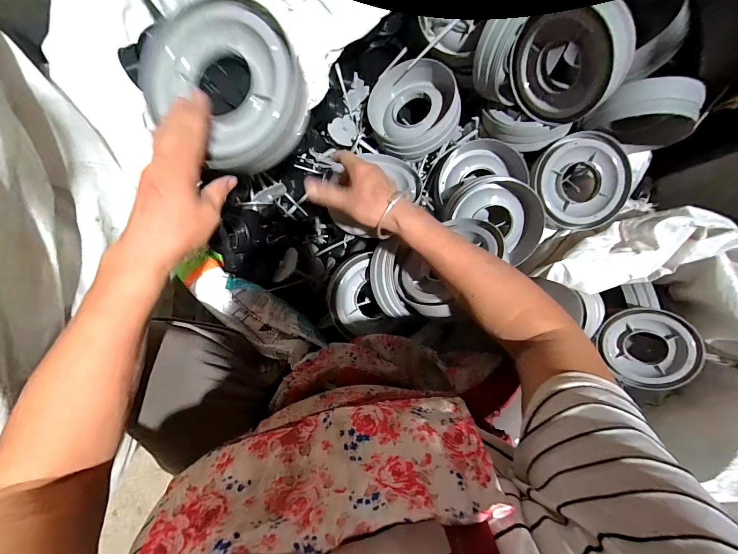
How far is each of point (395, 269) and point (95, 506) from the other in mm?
415

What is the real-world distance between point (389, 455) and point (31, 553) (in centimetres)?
23.2

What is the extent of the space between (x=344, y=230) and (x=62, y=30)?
529mm

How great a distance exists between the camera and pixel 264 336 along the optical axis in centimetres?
53.6

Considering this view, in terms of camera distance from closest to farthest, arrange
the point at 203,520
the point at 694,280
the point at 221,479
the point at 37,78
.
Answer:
the point at 203,520, the point at 221,479, the point at 37,78, the point at 694,280

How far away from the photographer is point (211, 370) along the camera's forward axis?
38.9 cm

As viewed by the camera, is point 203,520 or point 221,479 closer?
point 203,520

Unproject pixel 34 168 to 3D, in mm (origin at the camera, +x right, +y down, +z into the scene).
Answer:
(-395, -129, 375)

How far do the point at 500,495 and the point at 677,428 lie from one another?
83.9cm

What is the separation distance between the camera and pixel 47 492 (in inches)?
8.80

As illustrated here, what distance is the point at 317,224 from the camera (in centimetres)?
62.7

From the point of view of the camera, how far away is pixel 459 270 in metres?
0.332

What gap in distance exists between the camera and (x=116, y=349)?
10.35 inches

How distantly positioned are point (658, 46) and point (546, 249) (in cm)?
33.7

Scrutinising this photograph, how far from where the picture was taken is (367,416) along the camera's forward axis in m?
0.260

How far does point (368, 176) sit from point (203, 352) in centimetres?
29.6

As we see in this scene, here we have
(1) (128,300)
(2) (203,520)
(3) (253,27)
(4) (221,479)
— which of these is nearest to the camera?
(2) (203,520)

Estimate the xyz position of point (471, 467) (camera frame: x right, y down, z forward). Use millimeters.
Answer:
(66, 121, 203)

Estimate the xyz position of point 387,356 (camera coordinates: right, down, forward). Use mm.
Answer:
(28, 120, 480)

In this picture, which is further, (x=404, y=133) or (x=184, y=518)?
(x=404, y=133)

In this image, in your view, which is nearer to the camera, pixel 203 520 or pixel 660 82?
pixel 203 520

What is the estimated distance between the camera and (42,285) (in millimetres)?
356

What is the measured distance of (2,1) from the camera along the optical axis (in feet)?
1.757
